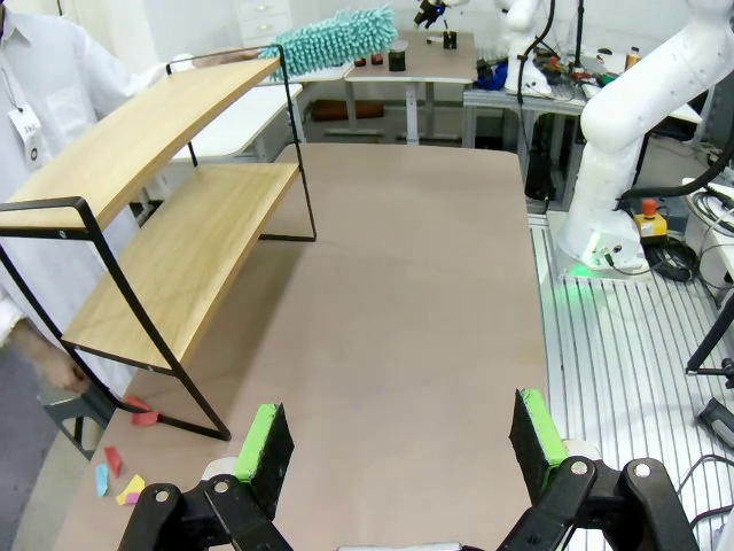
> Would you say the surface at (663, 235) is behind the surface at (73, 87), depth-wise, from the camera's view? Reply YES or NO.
YES.
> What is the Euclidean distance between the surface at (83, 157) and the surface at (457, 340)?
20.9 inches.
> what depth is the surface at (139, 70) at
64.2 inches.
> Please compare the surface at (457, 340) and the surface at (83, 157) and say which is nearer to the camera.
The surface at (83, 157).
